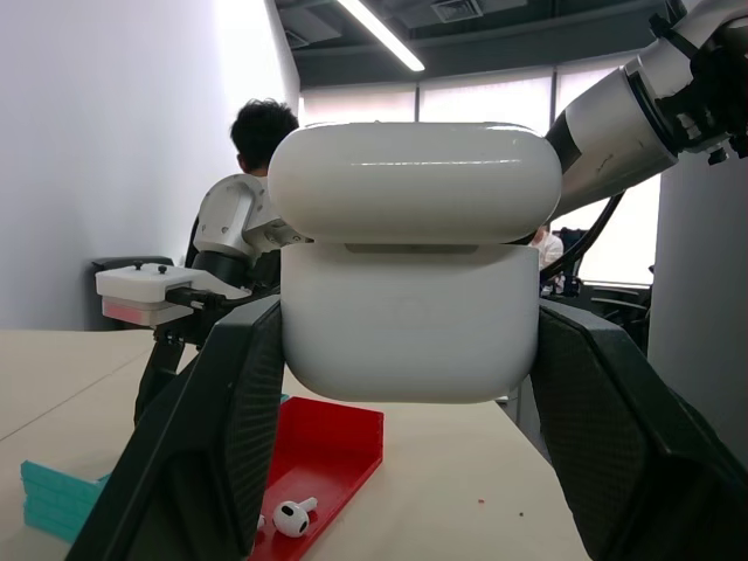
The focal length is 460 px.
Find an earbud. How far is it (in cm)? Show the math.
Location: (292, 514)
Endpoints: (277, 507), (308, 520)
Apparent size = sqrt((308 - 277)**2 + (520 - 507)**2) = 34 px
Real size ~ 1.8 cm
Depth = focal length * real size / apparent size = 460 * 1.8 / 34 = 24.4 cm
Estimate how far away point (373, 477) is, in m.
0.344
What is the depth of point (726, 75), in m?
0.245
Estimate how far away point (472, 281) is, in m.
0.085
